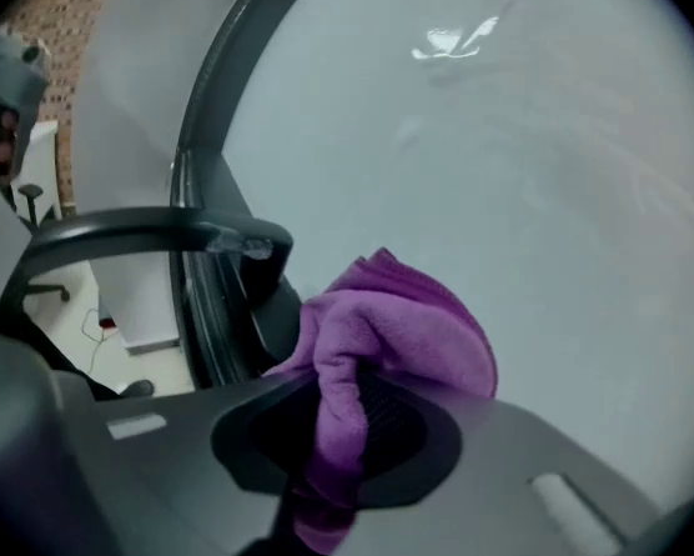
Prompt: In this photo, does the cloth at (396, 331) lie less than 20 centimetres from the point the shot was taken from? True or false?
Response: true

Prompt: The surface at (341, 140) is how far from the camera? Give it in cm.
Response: It's roughly 12.8 centimetres from the lens.

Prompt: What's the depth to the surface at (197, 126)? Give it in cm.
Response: The camera is 25.1 centimetres from the surface at (197, 126).

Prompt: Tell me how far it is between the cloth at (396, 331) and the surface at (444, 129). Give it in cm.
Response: Roughly 11.4 centimetres.

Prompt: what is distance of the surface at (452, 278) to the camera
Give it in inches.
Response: The camera is 4.1 inches from the surface at (452, 278).

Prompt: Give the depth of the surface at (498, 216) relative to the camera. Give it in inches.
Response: 3.0 inches from the camera.

